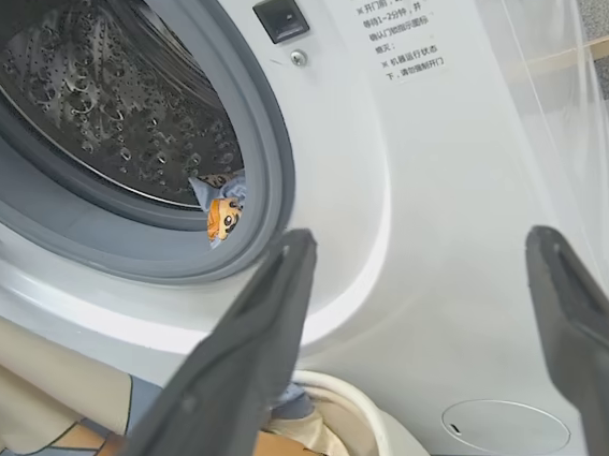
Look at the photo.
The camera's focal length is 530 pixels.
depth of the spot at 521,300 = 32 cm
distance the spot at 521,300 to the spot at 199,403 = 29 cm
the spot at 598,238 distance from lens = 36 cm
far object the spot at 385,192 vs the spot at 199,403 = the spot at 385,192
further back: the spot at 199,269 or the spot at 462,129 = the spot at 199,269
the spot at 323,438 z distance from camera = 45 cm
